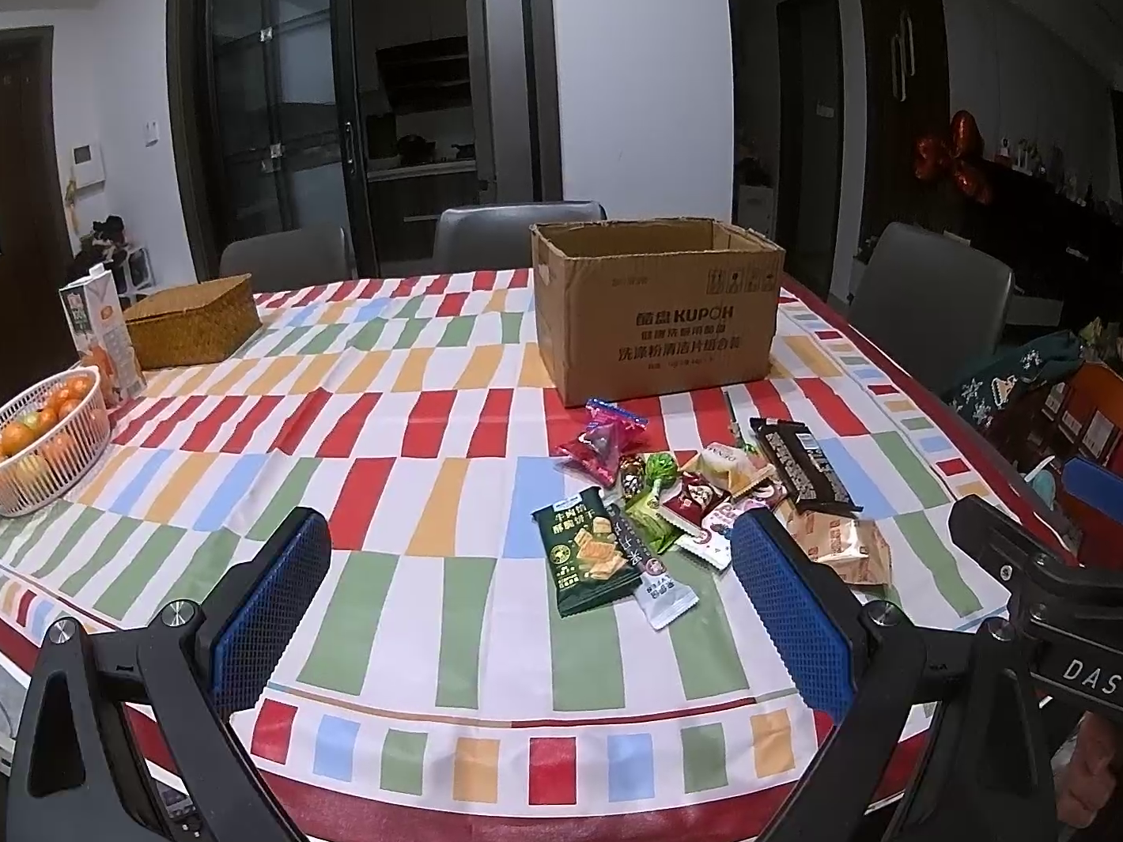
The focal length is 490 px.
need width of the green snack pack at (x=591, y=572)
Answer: About 5 cm.
